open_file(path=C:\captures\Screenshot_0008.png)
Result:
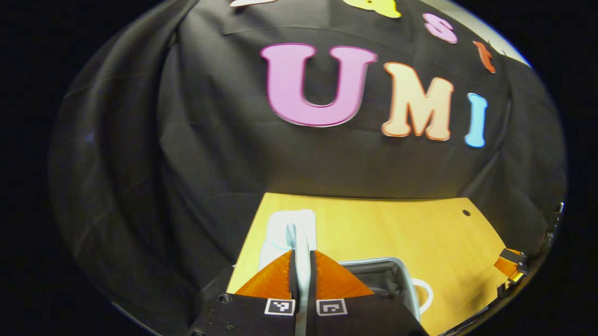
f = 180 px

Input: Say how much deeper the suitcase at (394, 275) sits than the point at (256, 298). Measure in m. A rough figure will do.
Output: 0.27
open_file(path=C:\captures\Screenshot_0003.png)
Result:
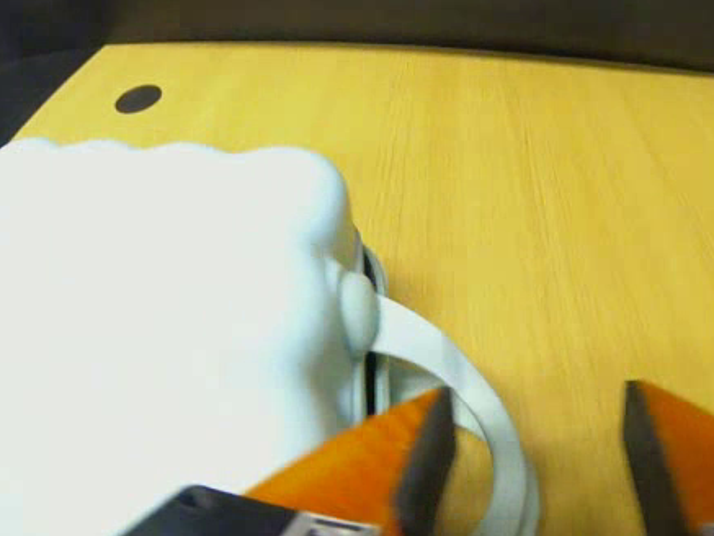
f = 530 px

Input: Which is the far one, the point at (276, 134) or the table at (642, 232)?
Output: point at (276, 134)
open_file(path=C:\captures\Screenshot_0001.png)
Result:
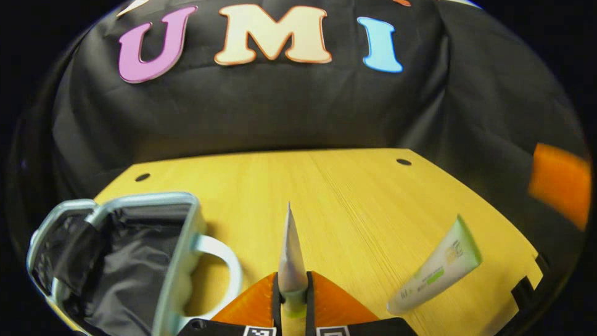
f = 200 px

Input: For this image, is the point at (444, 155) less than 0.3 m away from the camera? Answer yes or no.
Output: no
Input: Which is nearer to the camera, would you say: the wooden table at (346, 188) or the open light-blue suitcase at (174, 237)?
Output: open light-blue suitcase
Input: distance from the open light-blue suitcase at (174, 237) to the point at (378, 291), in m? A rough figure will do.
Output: 0.31
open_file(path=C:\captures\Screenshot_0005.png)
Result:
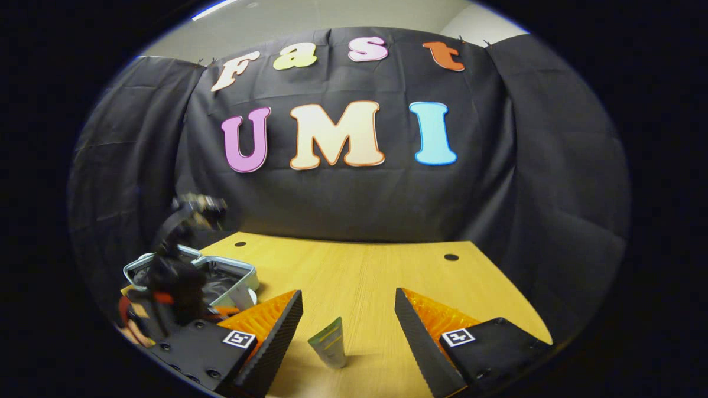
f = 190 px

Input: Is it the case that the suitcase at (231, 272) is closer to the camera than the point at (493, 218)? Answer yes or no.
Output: yes
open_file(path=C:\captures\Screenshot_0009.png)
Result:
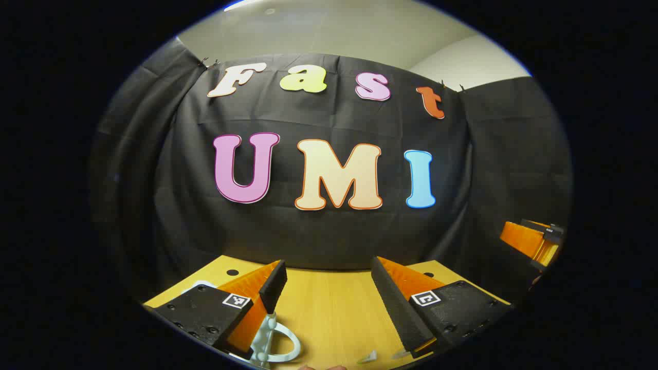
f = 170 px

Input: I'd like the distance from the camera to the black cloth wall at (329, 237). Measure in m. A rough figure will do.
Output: 0.60
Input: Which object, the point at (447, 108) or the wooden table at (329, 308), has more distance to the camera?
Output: point at (447, 108)
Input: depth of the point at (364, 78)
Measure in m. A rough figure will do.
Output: 0.56
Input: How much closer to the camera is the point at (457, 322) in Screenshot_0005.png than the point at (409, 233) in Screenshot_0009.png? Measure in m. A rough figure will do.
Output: 0.54
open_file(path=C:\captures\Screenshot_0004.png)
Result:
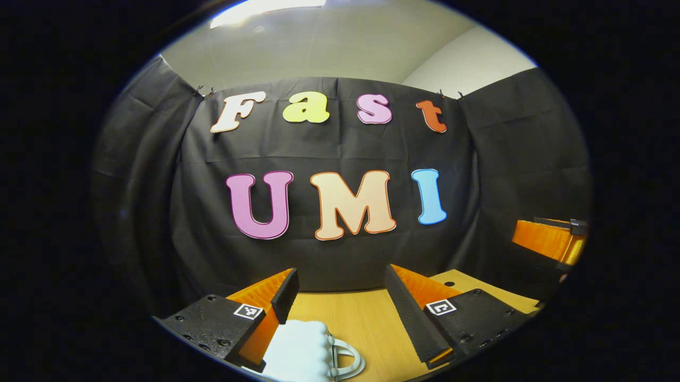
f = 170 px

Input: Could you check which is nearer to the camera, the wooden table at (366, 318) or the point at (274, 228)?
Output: wooden table at (366, 318)
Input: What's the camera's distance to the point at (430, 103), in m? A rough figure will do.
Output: 0.82
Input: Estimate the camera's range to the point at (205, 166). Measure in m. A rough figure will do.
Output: 0.68
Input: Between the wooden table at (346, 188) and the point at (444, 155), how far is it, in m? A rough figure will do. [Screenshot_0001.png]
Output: 0.64
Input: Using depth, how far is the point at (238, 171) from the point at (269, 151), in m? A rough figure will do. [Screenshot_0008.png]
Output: 0.16
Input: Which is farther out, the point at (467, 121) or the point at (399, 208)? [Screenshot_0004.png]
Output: point at (467, 121)
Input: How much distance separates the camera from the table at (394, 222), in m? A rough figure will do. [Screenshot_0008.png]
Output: 0.56
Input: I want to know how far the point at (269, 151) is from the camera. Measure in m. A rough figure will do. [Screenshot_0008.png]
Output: 0.61
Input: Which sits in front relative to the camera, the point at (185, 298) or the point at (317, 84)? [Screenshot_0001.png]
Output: point at (185, 298)
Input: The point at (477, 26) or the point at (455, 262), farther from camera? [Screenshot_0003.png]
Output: point at (477, 26)
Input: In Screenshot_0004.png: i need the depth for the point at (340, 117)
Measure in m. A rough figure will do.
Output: 0.75
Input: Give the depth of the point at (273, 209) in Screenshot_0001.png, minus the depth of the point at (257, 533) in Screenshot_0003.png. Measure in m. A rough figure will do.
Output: 0.28
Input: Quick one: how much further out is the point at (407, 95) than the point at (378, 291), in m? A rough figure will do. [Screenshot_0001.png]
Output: 0.44
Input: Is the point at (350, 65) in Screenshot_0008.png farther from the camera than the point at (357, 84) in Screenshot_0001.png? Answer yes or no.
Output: no
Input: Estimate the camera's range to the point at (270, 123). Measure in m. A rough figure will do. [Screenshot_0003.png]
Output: 0.49
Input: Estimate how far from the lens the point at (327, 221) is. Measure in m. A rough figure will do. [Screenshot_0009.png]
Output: 0.60
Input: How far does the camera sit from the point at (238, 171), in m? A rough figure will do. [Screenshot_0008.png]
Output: 0.66
